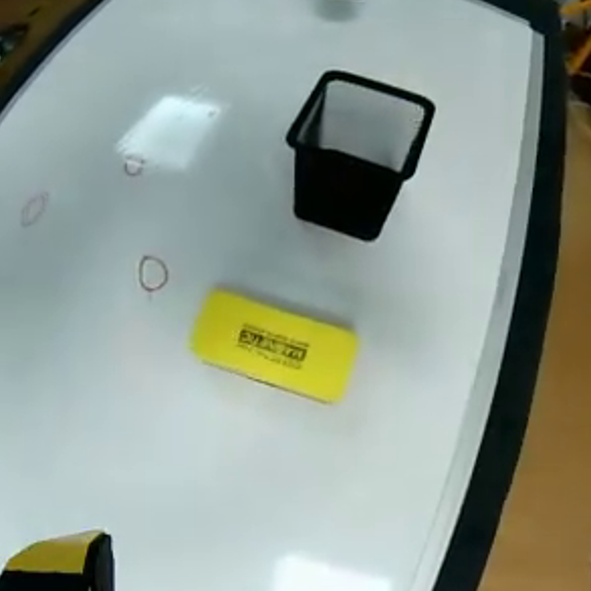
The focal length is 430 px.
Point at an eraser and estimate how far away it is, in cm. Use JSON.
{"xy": [275, 343], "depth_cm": 27.5}
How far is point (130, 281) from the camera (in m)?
0.296
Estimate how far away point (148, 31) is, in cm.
34.4
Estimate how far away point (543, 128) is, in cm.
37.8
